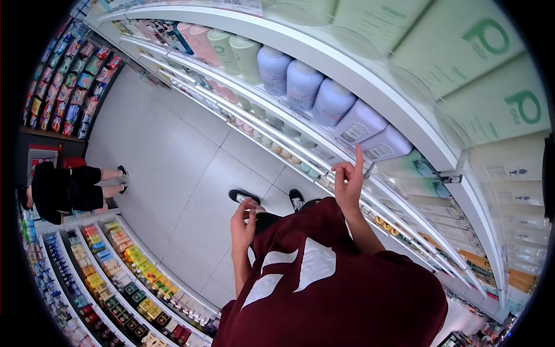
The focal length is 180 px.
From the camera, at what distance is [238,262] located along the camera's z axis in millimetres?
421

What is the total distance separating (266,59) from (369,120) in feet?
0.822

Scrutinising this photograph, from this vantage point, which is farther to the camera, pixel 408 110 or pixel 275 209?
pixel 275 209

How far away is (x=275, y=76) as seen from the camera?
357mm

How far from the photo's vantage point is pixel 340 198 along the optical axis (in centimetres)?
39.7

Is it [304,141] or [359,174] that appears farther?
[304,141]

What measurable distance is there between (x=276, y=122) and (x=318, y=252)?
1.774 ft

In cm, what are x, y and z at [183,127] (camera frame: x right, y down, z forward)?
(-99.2, -47.7, 145.2)

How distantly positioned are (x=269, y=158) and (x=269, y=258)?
1190 millimetres

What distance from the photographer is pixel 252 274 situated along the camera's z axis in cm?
37.8

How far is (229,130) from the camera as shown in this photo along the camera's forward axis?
4.946 ft

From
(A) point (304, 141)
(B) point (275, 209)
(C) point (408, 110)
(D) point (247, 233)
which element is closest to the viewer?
(C) point (408, 110)

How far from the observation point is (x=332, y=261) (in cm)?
26.7

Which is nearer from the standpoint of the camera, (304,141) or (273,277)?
(273,277)

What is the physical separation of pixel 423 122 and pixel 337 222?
1.300ft

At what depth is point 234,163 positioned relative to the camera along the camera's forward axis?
149.1 cm

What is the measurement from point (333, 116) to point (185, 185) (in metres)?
1.497

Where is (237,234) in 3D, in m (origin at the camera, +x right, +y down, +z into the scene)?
(-0.127, 0.150, 0.435)

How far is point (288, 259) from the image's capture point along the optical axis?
350 mm

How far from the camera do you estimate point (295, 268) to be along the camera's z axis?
0.986 ft

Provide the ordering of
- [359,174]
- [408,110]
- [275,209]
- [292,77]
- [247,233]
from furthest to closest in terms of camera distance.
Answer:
[275,209] > [247,233] > [359,174] > [292,77] > [408,110]

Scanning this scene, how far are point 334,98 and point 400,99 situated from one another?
0.182m

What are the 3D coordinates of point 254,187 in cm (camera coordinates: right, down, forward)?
(-26.2, 8.4, 147.4)
